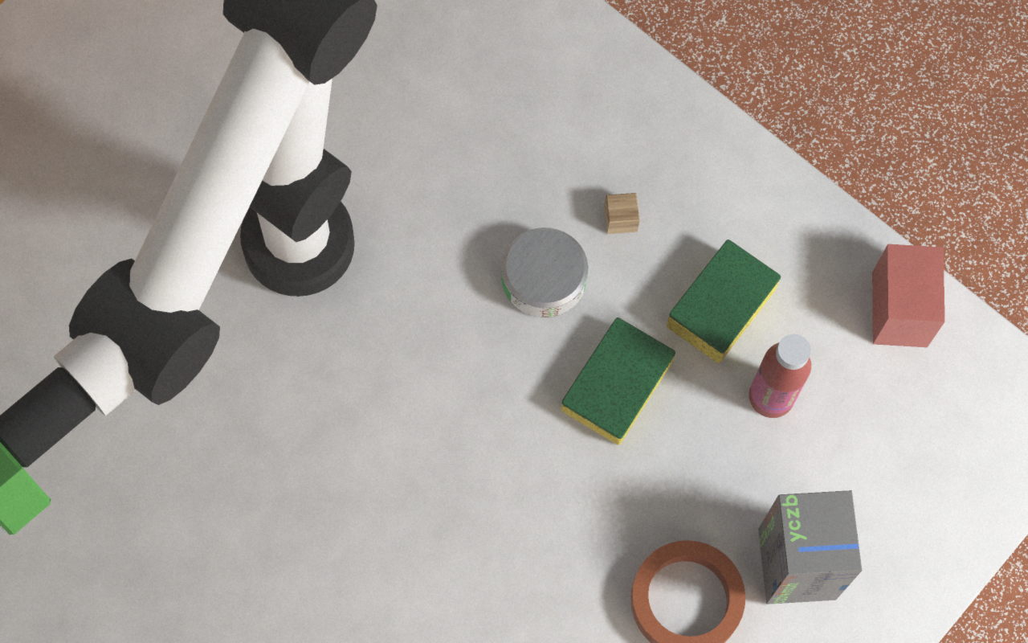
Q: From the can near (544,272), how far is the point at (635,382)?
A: Around 0.14 m
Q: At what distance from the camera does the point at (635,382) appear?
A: Around 1.86 m
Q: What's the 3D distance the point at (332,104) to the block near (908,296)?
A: Around 0.61 m
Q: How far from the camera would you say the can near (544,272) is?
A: Around 1.88 m
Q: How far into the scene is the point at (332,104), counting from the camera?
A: Around 1.98 m
